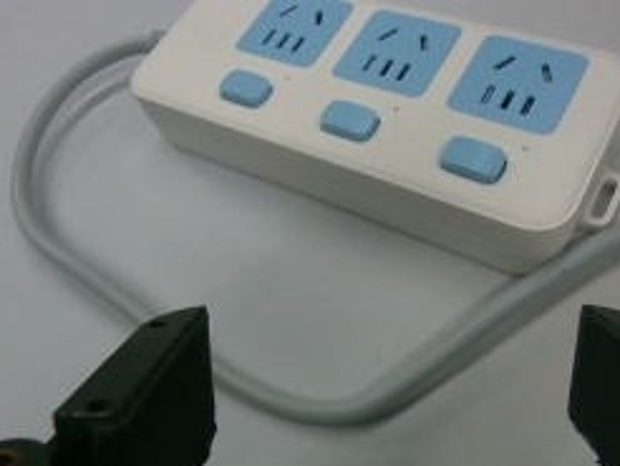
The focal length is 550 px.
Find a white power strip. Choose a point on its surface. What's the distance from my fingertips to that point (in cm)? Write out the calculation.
Where the fingertips would meet: pixel (400, 333), depth ≈ 11.2 cm
White power strip: pixel (434, 119), depth ≈ 16.7 cm
Ahead = object depth − fingertip depth = 16.7 − 11.2 = 5.5 cm
Right of the fingertips ≈ 1.6 cm
Down from the fingertips ≈ -6.2 cm
Total distance = √(ahead² + right² + down²) = √(5.5² + 1.6² + (-6.2)²) = 8.4 cm
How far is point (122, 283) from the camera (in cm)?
19.8
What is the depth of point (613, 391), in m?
0.09
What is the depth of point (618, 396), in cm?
8.5
